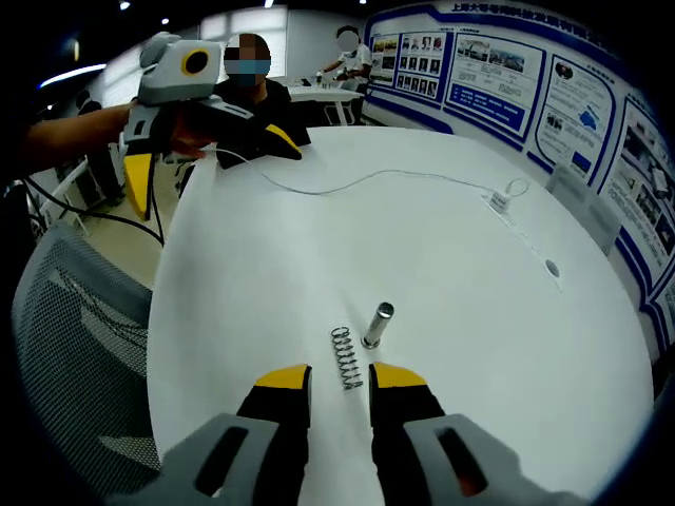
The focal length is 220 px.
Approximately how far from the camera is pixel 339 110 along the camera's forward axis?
1.721 m

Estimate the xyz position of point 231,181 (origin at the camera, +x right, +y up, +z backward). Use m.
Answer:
(-0.204, 0.147, -0.358)

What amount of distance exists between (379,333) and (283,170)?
1.157 ft

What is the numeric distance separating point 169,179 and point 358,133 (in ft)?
8.557

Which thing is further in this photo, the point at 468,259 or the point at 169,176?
the point at 169,176

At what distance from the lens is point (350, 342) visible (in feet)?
0.603

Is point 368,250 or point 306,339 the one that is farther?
point 368,250

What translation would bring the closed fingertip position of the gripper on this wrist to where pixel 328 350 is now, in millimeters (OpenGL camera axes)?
(-15, -14, -51)

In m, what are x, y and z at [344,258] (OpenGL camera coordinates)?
(0.003, 0.003, -0.248)

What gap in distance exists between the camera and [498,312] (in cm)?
20.8

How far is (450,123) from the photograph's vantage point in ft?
6.806

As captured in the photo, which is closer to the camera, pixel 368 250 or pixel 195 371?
pixel 195 371

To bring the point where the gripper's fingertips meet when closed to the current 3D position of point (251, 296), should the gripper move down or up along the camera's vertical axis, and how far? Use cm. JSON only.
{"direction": "up", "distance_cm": 2.6}

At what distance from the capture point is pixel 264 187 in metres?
0.346

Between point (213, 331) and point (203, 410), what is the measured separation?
7.6 cm

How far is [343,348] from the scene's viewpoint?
17.5 centimetres

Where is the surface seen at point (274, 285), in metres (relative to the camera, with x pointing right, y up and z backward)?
(-0.067, -0.024, -0.217)

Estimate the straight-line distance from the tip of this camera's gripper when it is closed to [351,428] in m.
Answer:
0.065

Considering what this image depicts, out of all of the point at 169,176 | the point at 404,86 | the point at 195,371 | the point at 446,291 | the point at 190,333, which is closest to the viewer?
the point at 195,371

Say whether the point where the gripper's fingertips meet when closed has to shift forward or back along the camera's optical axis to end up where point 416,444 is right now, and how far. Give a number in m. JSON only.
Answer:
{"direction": "back", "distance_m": 0.084}

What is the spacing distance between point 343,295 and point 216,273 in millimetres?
142

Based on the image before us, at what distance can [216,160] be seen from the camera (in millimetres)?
434

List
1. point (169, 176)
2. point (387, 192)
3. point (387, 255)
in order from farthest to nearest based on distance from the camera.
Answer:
point (169, 176) > point (387, 192) > point (387, 255)

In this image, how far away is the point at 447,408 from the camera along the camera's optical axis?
14.2 cm

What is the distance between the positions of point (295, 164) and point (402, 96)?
11.119ft

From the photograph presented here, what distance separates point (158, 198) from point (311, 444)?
2.576 meters

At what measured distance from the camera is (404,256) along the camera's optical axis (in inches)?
10.10
